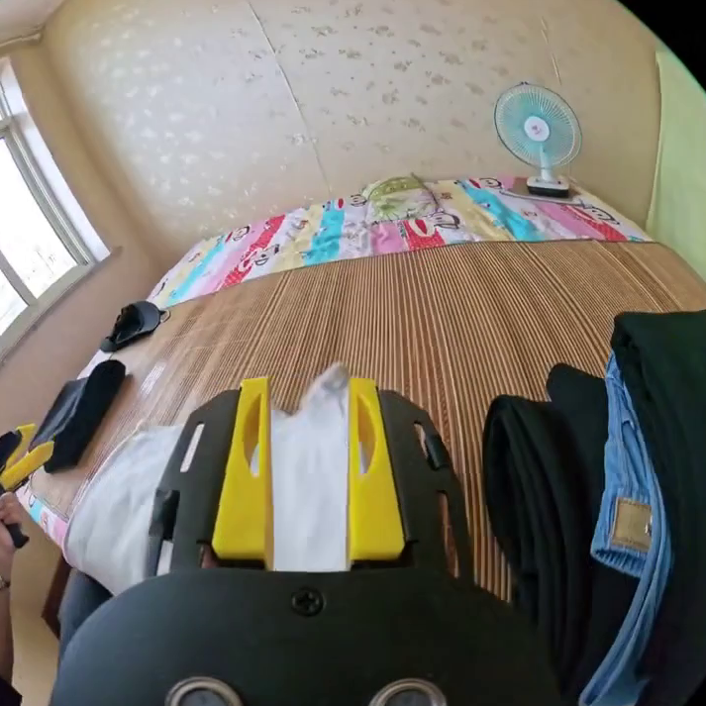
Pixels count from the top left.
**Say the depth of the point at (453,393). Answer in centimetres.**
47.2 cm

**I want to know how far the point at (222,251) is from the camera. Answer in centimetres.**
154.1 cm

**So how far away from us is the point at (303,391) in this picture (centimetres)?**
54.8 cm

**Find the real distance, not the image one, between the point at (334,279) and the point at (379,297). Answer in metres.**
0.203 m

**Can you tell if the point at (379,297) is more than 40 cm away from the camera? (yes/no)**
yes

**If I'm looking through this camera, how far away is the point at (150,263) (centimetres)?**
186.7 cm

